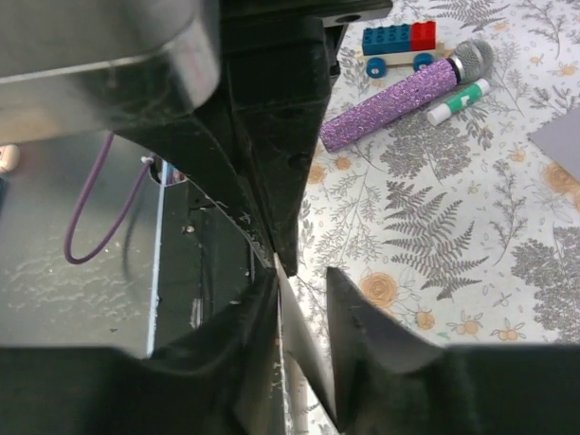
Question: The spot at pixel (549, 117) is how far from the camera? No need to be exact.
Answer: ~0.47 m

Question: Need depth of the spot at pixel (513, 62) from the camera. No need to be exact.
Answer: ~0.53 m

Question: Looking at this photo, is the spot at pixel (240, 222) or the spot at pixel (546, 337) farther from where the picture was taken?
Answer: the spot at pixel (546, 337)

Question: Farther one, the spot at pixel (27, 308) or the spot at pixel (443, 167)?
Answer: the spot at pixel (27, 308)

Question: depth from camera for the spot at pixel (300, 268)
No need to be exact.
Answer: ~0.48 m

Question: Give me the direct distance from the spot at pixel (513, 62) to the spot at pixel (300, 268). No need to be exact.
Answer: ~0.39 m

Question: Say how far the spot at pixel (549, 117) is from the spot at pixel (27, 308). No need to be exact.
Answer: ~0.71 m

